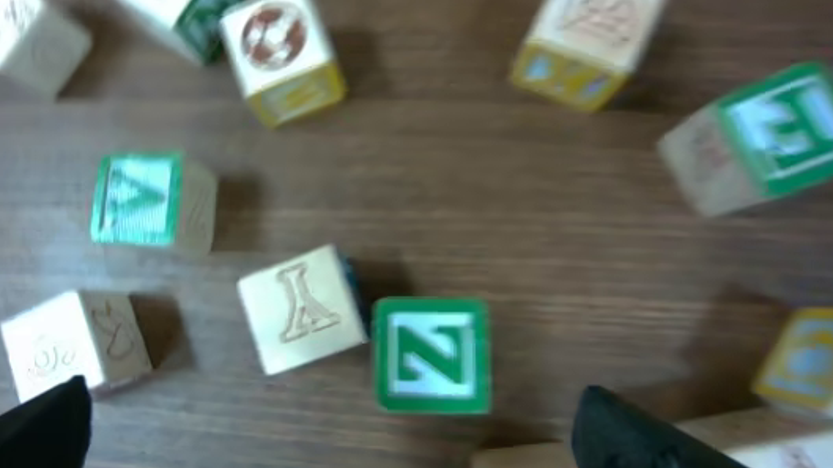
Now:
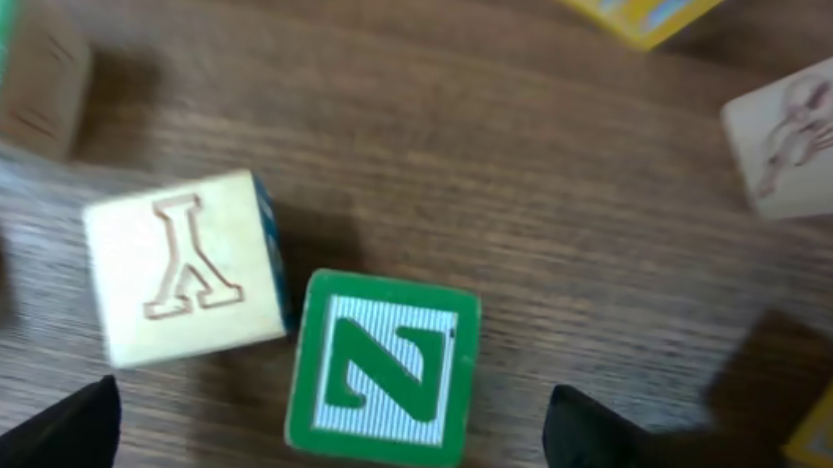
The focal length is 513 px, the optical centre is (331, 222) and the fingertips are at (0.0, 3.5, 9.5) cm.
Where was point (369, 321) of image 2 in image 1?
[416, 326]
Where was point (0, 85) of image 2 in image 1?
[177, 216]
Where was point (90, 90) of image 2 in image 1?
[218, 204]
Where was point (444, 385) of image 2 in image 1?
[470, 359]
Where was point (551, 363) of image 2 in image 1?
[562, 344]
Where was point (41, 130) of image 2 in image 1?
[198, 236]
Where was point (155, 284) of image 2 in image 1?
[284, 321]
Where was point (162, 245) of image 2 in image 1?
[286, 296]
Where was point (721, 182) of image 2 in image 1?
[666, 195]
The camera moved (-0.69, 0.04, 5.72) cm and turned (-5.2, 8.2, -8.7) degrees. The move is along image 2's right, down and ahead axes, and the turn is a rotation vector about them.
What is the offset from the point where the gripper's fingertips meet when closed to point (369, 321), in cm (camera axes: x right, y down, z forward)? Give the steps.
In image 1: (416, 326)
Lens distortion: small
With the camera's turn undone = (416, 326) rotated by (5.2, -8.2, 8.7) degrees = (329, 283)
Shift in x = 329 - 369 = -40 px
Pixels from centre = 329 - 331 = -2 px
Depth = (focal length · move right - pixels from centre · move ahead) / shift = (513 · (-0.69) - (-2) · 5.72) / (-40) = (-353.97 - (-11.44)) / (-40) = -342.53 / (-40) = 8.6 cm
Right of the camera = (x - centre x) · depth / focal length = (369 - 331) · 8.6 / 513 = 0.6 cm
Down from the camera = (y - centre y) · depth / focal length = (321 - 222) · 8.6 / 513 = 1.7 cm
Offset = (right, down, depth) - fingertips = (0.6, 1.7, 8.6) - (0.0, 3.5, 9.5) = (0.6, -1.8, -0.9) cm
Would the fingertips close on that exact spot? no
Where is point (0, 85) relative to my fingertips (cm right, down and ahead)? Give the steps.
In image 1: (177, 216)
Lens distortion: small
With the camera's turn undone = (177, 216) rotated by (5.2, -8.2, 8.7) degrees = (98, 137)
Shift in x = 98 - 0 = 98 px
Pixels from centre = 98 - 331 = -233 px
Depth = (focal length · move right - pixels from centre · move ahead) / shift = (513 · (-0.69) - (-233) · 5.72) / 98 = (-353.97 - (-1332.76)) / 98 = 978.79 / 98 = 10.0 cm
Right of the camera = (x - centre x) · depth / focal length = (0 - 331) · 10.0 / 513 = -6.5 cm
Down from the camera = (y - centre y) · depth / focal length = (85 - 222) · 10.0 / 513 = -2.7 cm
Offset = (right, down, depth) - fingertips = (-6.5, -2.7, 10.0) - (0.0, 3.5, 9.5) = (-6.5, -6.2, 0.5) cm
Would the fingertips close on that exact spot? no
